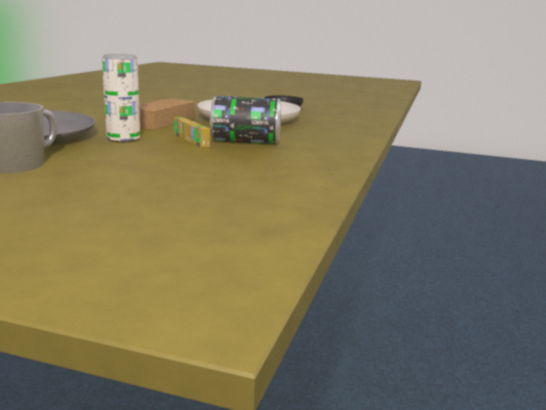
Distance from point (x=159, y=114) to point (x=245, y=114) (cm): 19.8 centimetres
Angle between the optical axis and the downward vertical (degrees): 71 degrees
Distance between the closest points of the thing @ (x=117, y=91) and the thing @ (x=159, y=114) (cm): 6.4 centimetres
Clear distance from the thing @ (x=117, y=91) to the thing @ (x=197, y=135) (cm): 6.4 centimetres
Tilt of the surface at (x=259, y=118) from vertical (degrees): 17 degrees
